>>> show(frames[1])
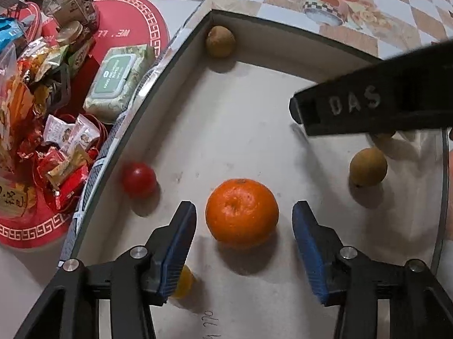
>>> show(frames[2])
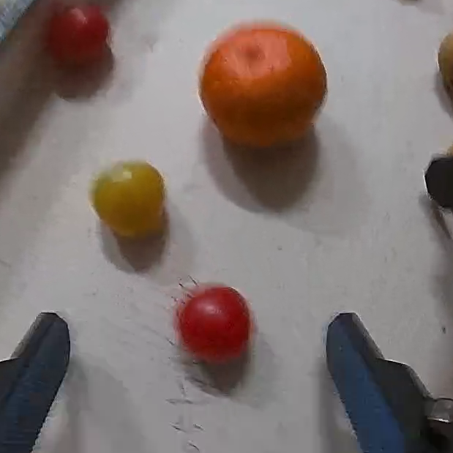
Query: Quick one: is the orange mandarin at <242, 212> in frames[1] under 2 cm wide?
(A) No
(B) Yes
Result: A
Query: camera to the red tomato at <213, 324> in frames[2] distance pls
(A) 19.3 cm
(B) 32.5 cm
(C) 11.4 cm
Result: C
